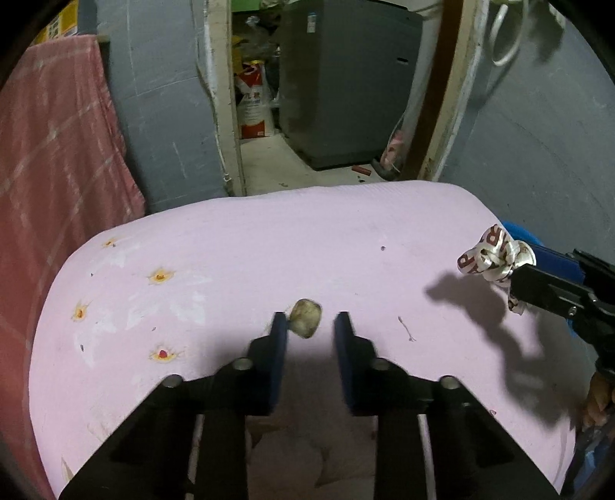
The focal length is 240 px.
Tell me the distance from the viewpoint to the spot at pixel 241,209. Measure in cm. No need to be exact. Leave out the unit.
17
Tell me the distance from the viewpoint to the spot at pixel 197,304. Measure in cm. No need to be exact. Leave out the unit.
12
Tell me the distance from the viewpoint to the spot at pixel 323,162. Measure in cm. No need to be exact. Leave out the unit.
105
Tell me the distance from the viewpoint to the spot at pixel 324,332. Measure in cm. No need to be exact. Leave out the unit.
12
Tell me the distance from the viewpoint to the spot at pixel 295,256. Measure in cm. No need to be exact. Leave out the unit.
15
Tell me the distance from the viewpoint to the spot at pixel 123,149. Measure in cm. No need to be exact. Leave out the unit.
32
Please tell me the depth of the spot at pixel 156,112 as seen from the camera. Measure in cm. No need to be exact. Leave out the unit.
35
